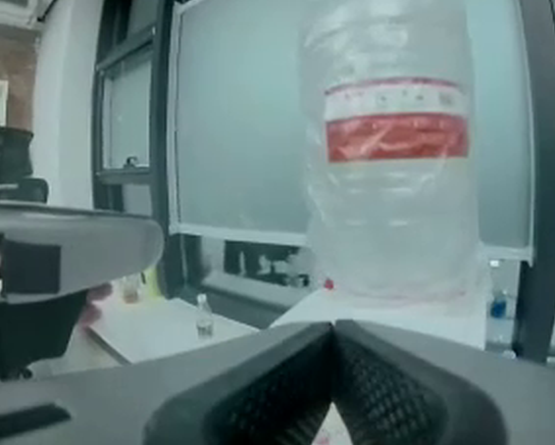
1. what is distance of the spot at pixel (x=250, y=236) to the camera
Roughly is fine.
approx. 128 cm
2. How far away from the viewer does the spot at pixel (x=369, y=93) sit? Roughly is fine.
approx. 31 cm
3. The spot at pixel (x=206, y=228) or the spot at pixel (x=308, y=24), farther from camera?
the spot at pixel (x=206, y=228)
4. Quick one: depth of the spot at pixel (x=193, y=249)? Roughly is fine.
approx. 161 cm
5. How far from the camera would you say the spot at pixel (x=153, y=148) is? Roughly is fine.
approx. 146 cm
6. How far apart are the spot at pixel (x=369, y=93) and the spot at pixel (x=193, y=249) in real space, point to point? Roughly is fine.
approx. 145 cm
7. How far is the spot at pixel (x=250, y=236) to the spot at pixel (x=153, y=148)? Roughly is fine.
approx. 69 cm
